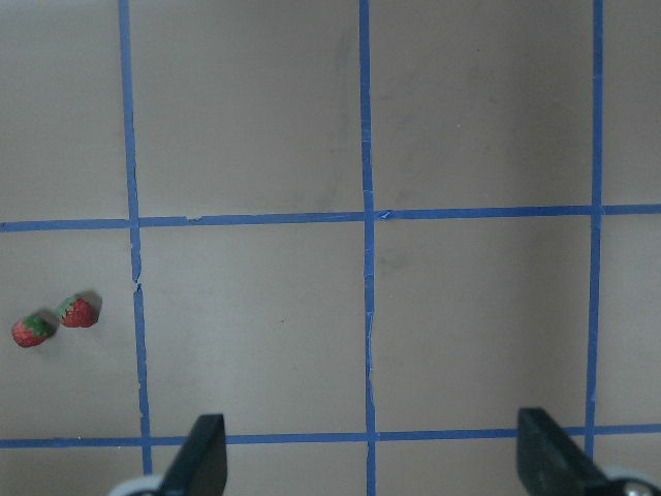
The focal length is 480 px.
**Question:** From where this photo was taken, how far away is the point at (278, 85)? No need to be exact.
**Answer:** 48 centimeters

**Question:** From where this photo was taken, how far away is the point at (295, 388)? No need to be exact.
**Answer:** 51 centimeters

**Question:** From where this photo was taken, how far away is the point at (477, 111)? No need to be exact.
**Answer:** 49 centimeters

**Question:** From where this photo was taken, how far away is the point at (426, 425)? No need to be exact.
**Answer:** 52 centimeters

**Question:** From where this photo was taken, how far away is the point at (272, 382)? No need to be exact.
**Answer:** 51 centimeters

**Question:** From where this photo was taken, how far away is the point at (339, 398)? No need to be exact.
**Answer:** 52 centimeters

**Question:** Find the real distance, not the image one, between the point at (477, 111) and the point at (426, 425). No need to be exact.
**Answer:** 34 centimeters

